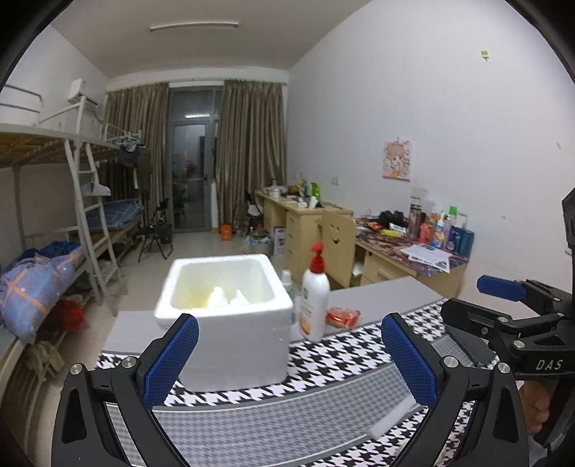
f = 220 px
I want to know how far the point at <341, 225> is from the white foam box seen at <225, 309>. ~1.08 metres
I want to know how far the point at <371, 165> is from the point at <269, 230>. ~1.57 metres
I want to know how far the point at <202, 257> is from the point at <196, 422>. ~2.69 metres
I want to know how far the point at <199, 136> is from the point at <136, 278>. ~2.60 metres
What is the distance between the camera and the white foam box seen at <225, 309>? ~0.25 metres
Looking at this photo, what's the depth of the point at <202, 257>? ~2.72 metres
